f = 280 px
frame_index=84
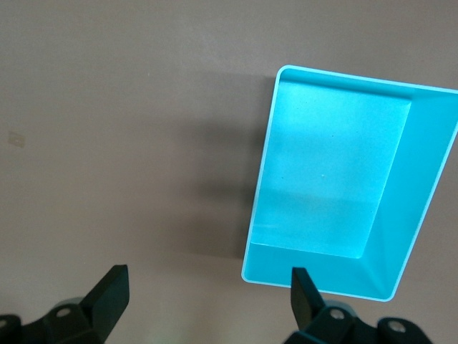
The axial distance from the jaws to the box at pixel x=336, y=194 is 31.7 cm.
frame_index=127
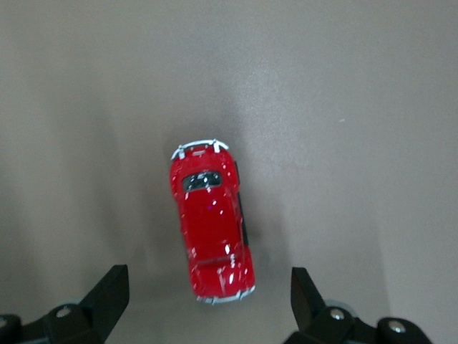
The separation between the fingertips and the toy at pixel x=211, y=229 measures 2.6 cm.
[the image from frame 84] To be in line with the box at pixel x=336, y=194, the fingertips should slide 19.8 cm right.
